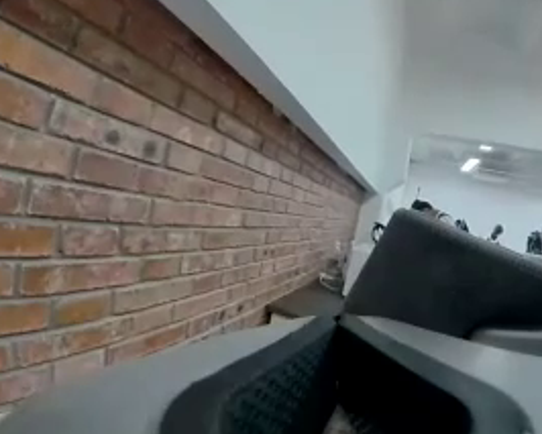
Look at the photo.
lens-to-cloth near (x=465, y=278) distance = 12.8 cm
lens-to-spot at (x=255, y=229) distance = 101.7 cm
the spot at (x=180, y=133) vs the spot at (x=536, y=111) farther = the spot at (x=536, y=111)
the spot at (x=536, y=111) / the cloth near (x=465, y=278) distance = 327.7 cm
